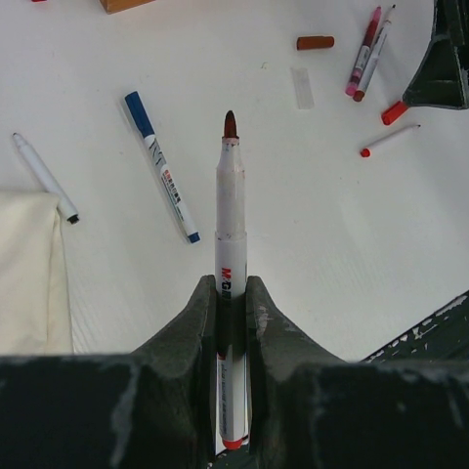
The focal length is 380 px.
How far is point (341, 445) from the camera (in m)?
0.029
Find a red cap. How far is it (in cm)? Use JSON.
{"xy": [394, 112], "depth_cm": 40.8}
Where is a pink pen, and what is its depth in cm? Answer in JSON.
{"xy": [365, 49], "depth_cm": 40.7}
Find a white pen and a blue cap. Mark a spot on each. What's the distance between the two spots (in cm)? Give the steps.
White pen: pixel (66, 207), depth: about 30.0 cm
Blue cap: pixel (133, 103), depth: about 32.2 cm
Gap across the image: about 10.2 cm
Depth gap = 32.2 - 30.0 = 2.2 cm
Distance = sqrt(gap across the image^2 + depth gap^2) = sqrt(10.2^2 + 2.2^2) = 10.4 cm
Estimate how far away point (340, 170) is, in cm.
38.8
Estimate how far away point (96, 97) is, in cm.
32.3
